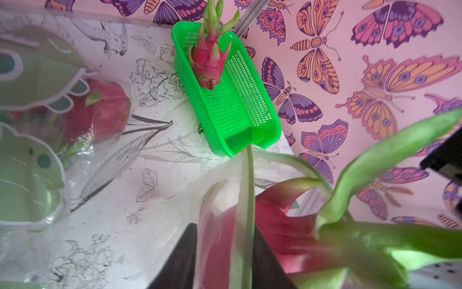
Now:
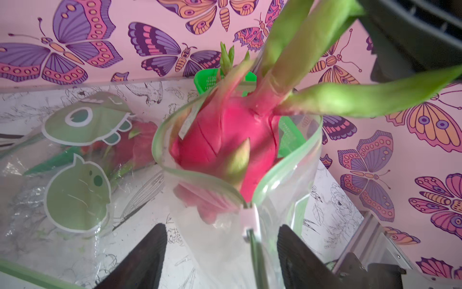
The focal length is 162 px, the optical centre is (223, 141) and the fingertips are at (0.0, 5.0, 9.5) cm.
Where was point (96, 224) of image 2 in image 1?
[47, 215]
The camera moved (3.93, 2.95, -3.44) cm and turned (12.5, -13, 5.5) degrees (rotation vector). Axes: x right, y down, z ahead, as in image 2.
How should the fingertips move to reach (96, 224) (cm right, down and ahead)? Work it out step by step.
In image 1: (47, 215)
Lens distortion: small
Without the rotation = (47, 215) rotated by (-12.5, 13, -5.5) degrees = (105, 258)
Parallax in y = 258 - 224 = 34 px
Pixels from centre = 258 - 141 = 117 px
Depth = (focal length * move down - pixels from centre * move ahead) / parallax = (162 * 2.95 - 117 * (-3.44)) / 34 = (477.9 - (-402.48)) / 34 = 880.38 / 34 = 25.9 cm
Right of the camera ~ -20.3 cm
Down from the camera ~ 12.5 cm
Offset = (right, down, depth) - fingertips = (-20.3, 12.5, 25.9) - (0.0, 5.0, 9.5) = (-20.3, 7.5, 16.4) cm
Between the fingers? no
